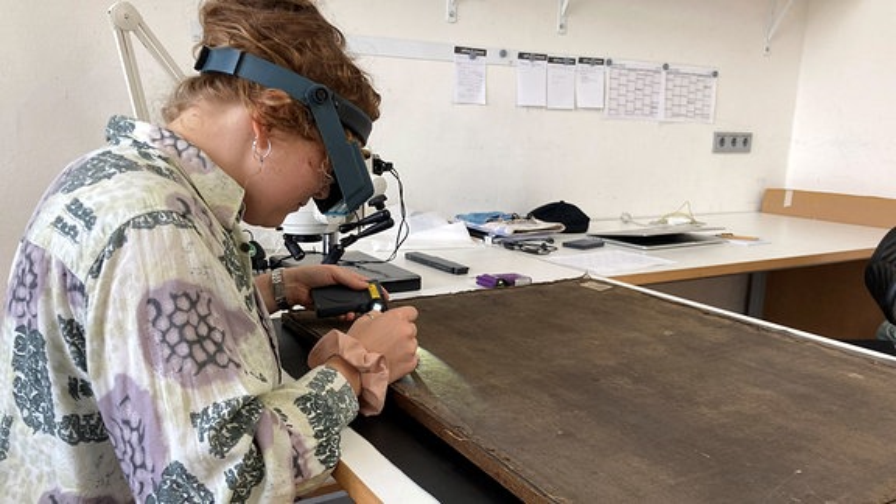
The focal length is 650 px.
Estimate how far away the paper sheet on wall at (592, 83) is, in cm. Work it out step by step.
Edges: (591, 57), (589, 109)
Physical size across the line of sight ≈ 19.3 cm
Size in pixels = √((591 − 589)² + (109 − 57)²) = 52 px
Distance from the camera = focal length × physical size / size in pixels = 650 × 19.3 / 52 = 241.2 cm
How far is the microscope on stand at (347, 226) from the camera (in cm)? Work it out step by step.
Edges: (277, 261), (392, 171)
Physical size across the line of sight ≈ 29.9 cm
Size in pixels = √((392 − 277)² + (261 − 171)²) = 146 px
Distance from the camera = focal length × physical size / size in pixels = 650 × 29.9 / 146 = 133.1 cm
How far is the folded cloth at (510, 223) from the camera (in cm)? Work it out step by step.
Edges: (464, 223), (561, 223)
Physical size across the line of sight ≈ 30.6 cm
Size in pixels = 561 − 464 = 97 px
Distance from the camera = focal length × physical size / size in pixels = 650 × 30.6 / 97 = 205.1 cm
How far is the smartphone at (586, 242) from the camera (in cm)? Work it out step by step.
Edges: (562, 246), (604, 241)
Physical size across the line of sight ≈ 12.3 cm
Size in pixels = √((604 − 562)² + (246 − 241)²) = 42 px
Distance from the camera = focal length × physical size / size in pixels = 650 × 12.3 / 42 = 190.4 cm
